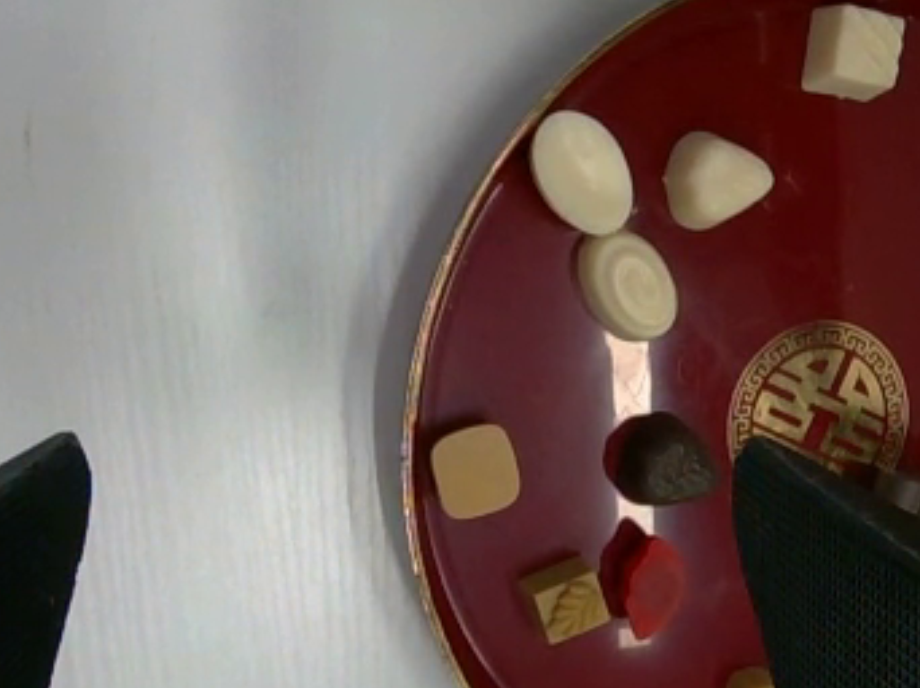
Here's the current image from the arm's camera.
(1) Would the NumPy slice img[:, :img.shape[1] // 2] include the part of the red plate at pixel column 875, row 278?
Solution: No.
(2) Gust hitting the red plate at pixel column 875, row 278 on its outward-facing side: would it move right or left in the photo?
Solution: Left.
